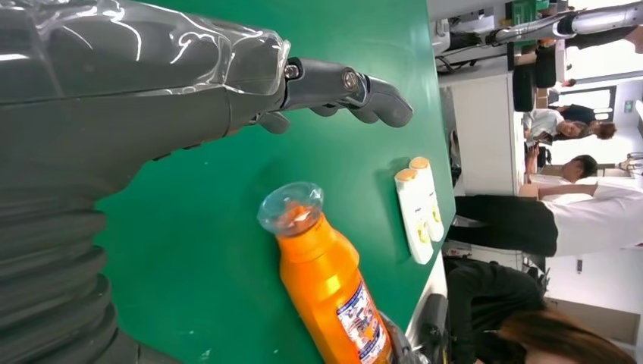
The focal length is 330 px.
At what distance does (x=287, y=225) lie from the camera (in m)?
0.255

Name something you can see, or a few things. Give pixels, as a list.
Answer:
- bottle [326,280]
